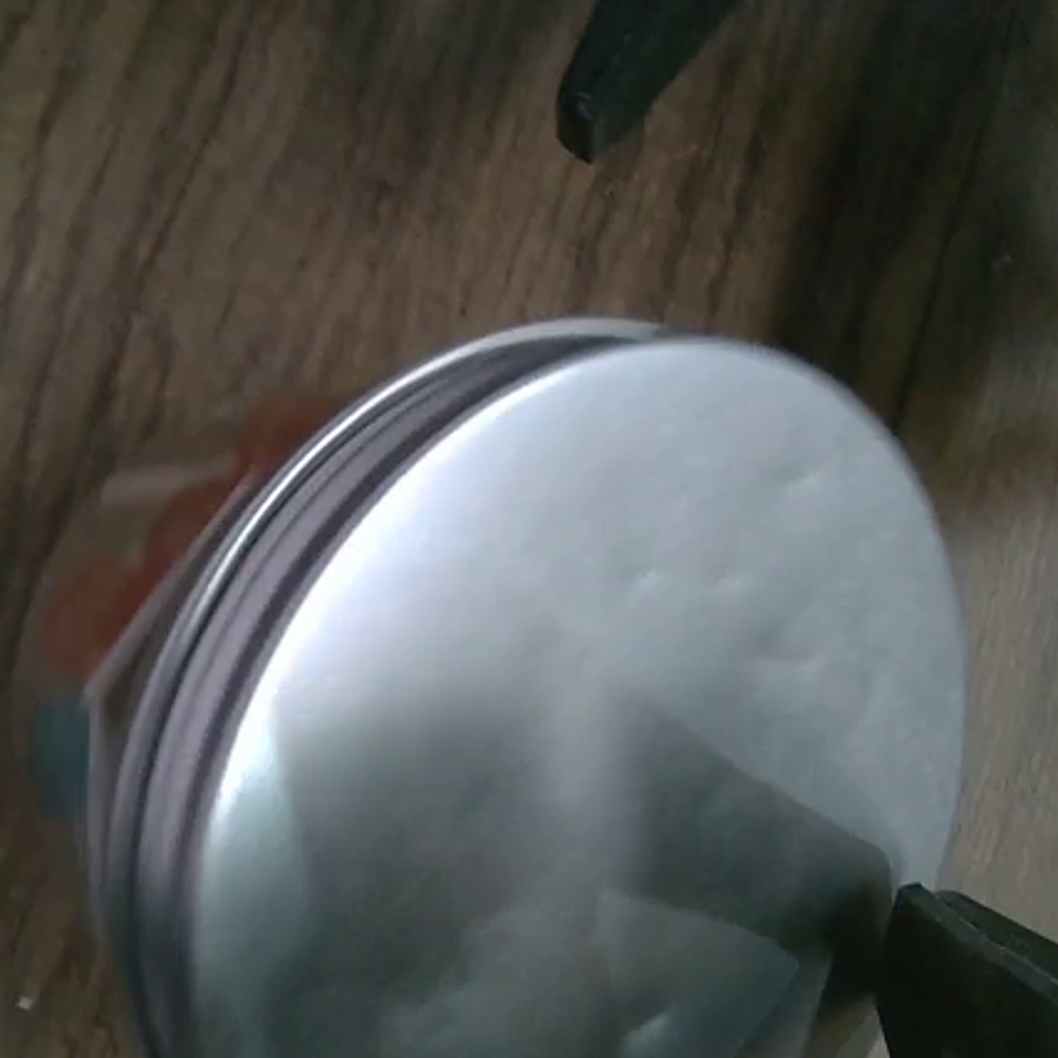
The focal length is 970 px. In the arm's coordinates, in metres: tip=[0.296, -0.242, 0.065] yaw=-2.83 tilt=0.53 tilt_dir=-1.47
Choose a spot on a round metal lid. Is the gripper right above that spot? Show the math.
Round metal lid: at (590, 774)
Going straight down, the gripper lands at: (432, 957)
Gap right in the image: about 0.011 m
Gap up in the image: about 0.018 m
Image right, in the arm's axes = (cos(yaw), sin(yaw)) = (cos(-2.83), sin(-2.83)) = (-0.952, -0.307)
Image up, in the arm's axes = (-sin(yaw), cos(yaw)) = (0.307, -0.952)
Move = gap right * image right + gap up * image up = 0.011 * (-0.952, -0.307) + 0.018 * (0.307, -0.952) = (-0.005, -0.021) m
New position = tip + move = (0.296, -0.242) + (-0.005, -0.021) = (0.291, -0.263) m
Distance to move = sqrt((-0.005)^2 + (-0.021)^2) = 0.022 m
Lined up (within 0.02 m)? 0.022 >= 0.02, so no
